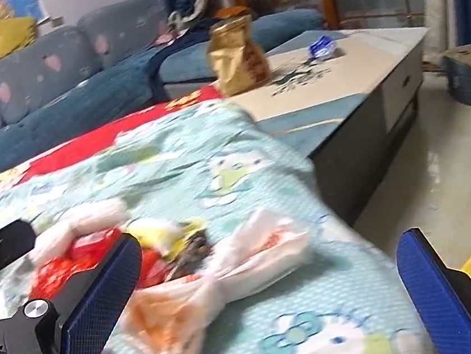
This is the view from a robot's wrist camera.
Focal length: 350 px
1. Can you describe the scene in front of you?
A light blue cloth printed with cartoon characters is in front of me, with a pile of white, red and yellow plastic bags or wrappers on it. Behind it is a low table with a gold bag and a small blue item on top. A blue sofa with a patterned back runs along the far left.
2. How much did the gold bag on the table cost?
I can't tell its price from what I see.
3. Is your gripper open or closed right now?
It is open.
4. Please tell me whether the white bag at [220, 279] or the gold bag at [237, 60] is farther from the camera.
gold bag
